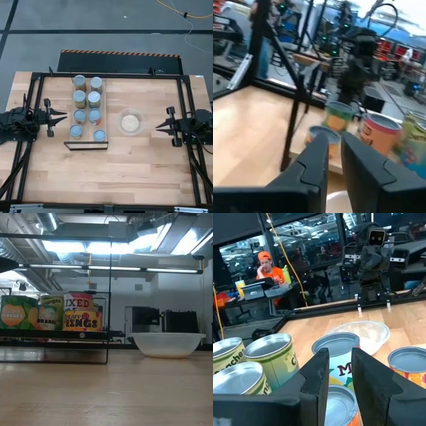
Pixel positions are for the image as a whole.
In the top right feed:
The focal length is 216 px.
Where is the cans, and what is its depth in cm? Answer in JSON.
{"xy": [379, 138], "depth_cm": 38.0}
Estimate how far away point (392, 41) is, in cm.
443.2
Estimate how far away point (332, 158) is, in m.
0.390
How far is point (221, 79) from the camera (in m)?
0.758
